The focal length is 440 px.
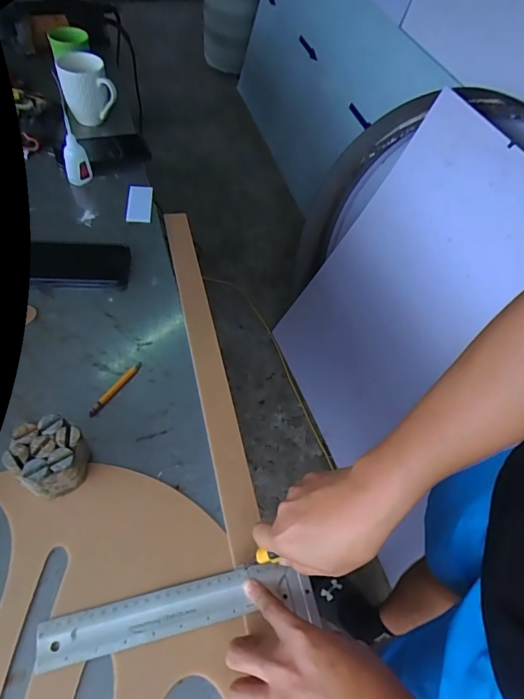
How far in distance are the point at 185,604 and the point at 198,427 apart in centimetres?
18.7

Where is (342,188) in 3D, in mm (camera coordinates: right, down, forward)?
(279, -556, 1506)

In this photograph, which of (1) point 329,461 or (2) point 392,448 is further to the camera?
(1) point 329,461

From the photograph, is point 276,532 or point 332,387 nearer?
point 276,532

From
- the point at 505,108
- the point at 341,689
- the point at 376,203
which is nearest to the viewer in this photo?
the point at 341,689

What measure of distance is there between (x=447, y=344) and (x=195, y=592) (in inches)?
31.81

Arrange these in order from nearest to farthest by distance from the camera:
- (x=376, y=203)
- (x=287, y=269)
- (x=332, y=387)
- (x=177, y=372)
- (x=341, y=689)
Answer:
(x=341, y=689), (x=177, y=372), (x=376, y=203), (x=332, y=387), (x=287, y=269)

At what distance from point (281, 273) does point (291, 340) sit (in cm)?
51.6

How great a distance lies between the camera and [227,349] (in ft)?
4.822

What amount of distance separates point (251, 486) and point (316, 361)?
873 millimetres

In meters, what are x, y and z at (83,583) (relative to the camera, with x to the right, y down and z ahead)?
(-0.174, 0.228, 0.426)

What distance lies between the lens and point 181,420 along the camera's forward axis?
538 mm

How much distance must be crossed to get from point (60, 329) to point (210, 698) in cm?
45.6

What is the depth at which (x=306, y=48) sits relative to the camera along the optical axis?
5.673 feet

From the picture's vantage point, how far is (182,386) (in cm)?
55.9

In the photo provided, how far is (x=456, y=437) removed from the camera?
1.105 feet

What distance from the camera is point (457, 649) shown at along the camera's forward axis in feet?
1.579

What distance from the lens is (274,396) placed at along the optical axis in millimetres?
1411

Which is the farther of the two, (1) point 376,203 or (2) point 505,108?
(1) point 376,203

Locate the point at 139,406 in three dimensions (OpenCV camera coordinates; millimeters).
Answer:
(-151, 71, 542)

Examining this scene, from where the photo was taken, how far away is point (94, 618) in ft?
1.342

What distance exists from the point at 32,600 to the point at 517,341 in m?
0.482

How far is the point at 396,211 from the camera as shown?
3.621 feet
